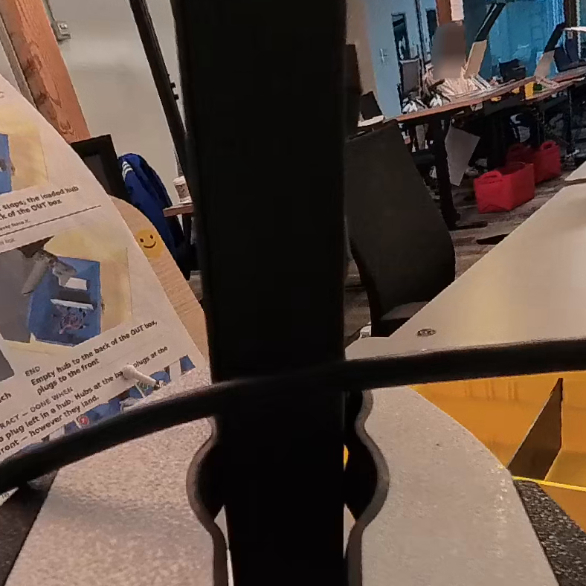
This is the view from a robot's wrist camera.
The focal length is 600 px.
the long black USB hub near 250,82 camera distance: 8 centimeters.
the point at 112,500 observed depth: 8 centimeters.
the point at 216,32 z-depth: 8 centimeters.
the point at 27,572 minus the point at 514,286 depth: -112 centimeters.
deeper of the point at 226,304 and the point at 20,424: The point at 20,424.
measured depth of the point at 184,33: 8 centimeters.
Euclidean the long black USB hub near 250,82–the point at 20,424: 38 centimeters.
